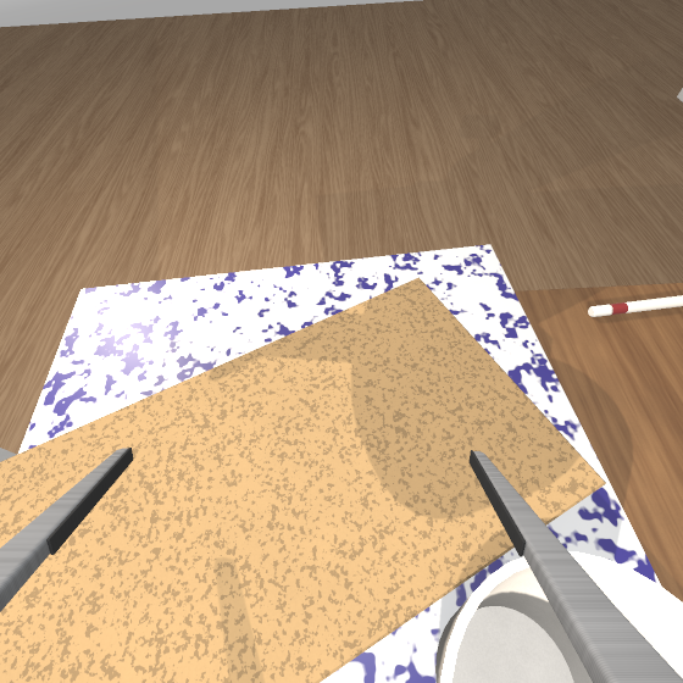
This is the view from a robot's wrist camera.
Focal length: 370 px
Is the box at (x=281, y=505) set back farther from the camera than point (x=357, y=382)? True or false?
False.
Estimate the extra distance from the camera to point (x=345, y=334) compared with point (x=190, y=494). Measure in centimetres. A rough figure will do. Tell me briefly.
Taking point (x=190, y=494) as the reference, point (x=345, y=334) is farther away by 4cm.
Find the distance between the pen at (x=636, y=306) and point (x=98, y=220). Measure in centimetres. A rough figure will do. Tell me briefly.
Taking depth into account, the pen at (x=636, y=306) and point (x=98, y=220) are 213cm apart.
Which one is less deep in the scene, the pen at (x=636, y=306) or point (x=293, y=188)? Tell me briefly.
For the pen at (x=636, y=306) versus point (x=293, y=188), closer to the camera is the pen at (x=636, y=306).
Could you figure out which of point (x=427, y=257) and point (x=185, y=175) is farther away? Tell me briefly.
In this photo, of point (x=427, y=257) and point (x=185, y=175), the more distant one is point (x=185, y=175).
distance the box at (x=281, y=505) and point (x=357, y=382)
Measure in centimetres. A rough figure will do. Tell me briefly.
The box at (x=281, y=505) and point (x=357, y=382) sit about 6cm from each other.
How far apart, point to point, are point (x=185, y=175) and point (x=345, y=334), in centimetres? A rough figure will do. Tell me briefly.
Going straight from point (x=185, y=175) to point (x=345, y=334) covers 217cm.
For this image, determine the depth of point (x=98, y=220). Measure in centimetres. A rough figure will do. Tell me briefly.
Seen from the camera, point (x=98, y=220) lies at a depth of 179cm.
